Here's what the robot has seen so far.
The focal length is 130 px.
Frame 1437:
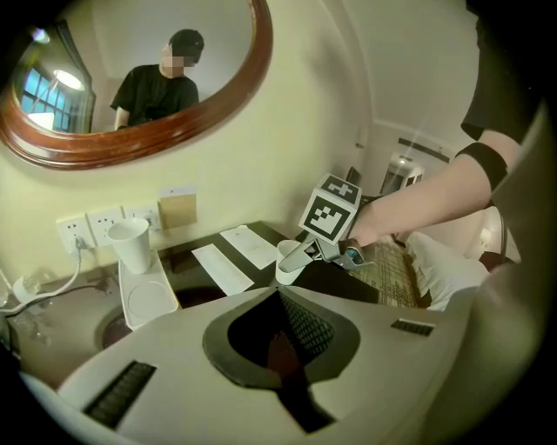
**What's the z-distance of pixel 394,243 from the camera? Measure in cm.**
268.9

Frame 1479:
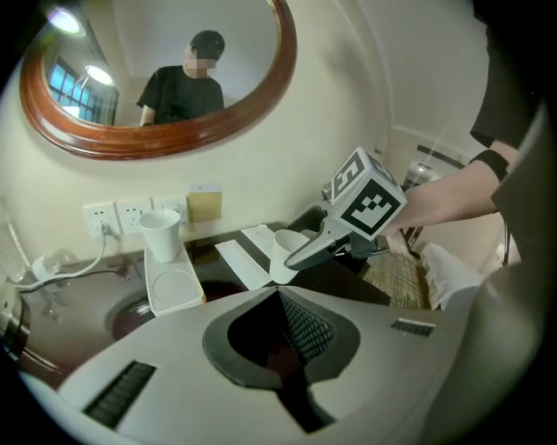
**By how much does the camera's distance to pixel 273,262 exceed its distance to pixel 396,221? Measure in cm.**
9.0

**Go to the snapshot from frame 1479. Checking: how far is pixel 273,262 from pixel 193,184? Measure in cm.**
29.6

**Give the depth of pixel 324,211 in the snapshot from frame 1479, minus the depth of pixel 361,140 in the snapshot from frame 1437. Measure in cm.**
-139.7

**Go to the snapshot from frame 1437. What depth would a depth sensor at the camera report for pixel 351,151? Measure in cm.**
156.8

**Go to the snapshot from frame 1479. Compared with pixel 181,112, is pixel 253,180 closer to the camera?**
no

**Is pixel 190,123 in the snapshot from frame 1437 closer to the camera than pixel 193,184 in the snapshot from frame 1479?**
yes

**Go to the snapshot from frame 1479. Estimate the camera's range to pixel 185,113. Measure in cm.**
21.4

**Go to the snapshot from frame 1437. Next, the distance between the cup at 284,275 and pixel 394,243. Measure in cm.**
386.9

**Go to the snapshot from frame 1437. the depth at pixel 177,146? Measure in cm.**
25.6

